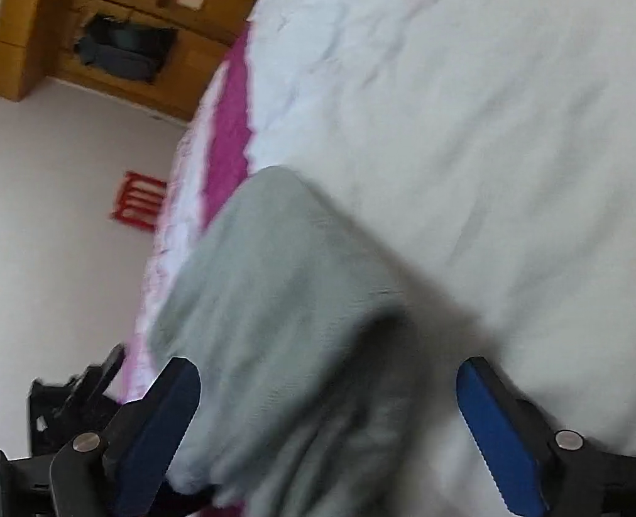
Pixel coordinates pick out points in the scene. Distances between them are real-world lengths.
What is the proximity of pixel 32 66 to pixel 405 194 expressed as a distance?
362.4 centimetres

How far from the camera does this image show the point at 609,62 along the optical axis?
7.2 centimetres

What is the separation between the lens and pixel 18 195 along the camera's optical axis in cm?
186.8

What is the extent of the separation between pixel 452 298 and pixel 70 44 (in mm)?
3793

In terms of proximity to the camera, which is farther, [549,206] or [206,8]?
[206,8]

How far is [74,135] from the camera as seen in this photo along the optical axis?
2443 millimetres

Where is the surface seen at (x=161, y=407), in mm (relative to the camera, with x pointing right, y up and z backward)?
(-39, -37, -85)

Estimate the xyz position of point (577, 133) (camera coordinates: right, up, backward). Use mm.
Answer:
(69, 34, -82)

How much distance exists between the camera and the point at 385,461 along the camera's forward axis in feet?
0.37

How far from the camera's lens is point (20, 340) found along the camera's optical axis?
1.41 meters

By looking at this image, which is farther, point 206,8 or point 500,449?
point 206,8

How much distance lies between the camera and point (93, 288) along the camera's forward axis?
1.84 m

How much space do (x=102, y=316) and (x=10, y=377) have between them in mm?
617

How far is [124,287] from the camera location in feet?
6.40

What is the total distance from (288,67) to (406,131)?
26.3 centimetres

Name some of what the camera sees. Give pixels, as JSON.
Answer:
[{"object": "white band", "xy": [548, 151]}]

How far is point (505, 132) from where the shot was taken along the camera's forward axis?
10.5 cm
